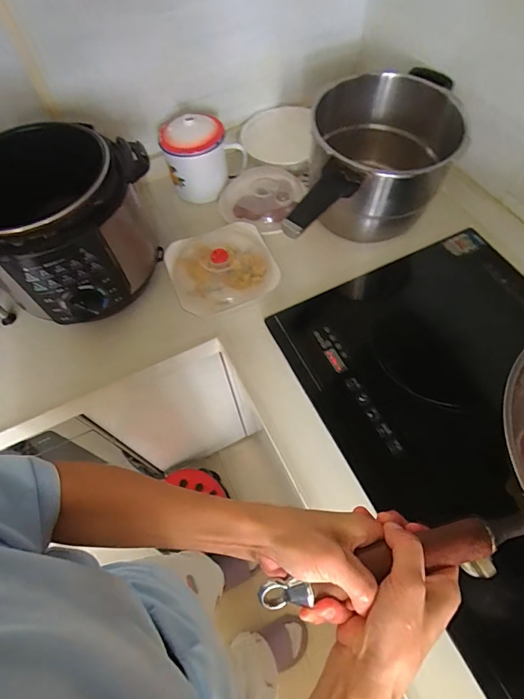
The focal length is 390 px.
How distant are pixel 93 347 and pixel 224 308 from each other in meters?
0.278

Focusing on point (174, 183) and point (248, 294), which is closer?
point (248, 294)

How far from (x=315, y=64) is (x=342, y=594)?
3.149ft

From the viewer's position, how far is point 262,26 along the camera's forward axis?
764 mm

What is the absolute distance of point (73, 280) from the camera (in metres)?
0.542

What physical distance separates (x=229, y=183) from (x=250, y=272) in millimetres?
235

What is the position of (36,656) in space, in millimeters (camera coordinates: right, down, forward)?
(-120, 163, 204)

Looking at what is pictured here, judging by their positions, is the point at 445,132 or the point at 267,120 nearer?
the point at 445,132

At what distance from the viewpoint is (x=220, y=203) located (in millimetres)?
793

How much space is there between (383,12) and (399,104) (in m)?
0.221

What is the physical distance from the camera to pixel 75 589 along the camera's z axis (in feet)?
0.906

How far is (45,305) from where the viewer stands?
1.874 feet

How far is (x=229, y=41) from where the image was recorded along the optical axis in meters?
0.702

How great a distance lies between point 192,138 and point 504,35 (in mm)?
522

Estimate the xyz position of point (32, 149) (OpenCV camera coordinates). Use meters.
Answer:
(-0.380, -0.331, 0.636)

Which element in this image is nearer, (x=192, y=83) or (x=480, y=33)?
(x=480, y=33)

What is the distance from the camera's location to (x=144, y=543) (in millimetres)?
336

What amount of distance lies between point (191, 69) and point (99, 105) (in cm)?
19.0

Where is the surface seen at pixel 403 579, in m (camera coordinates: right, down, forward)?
(0.099, 0.161, 0.269)

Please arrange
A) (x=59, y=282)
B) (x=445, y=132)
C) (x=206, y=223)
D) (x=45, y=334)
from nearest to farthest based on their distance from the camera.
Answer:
(x=59, y=282) → (x=445, y=132) → (x=45, y=334) → (x=206, y=223)

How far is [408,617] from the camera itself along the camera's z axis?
25.5 cm

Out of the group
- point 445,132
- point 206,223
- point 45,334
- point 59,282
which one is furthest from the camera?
point 206,223

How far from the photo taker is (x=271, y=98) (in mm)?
840
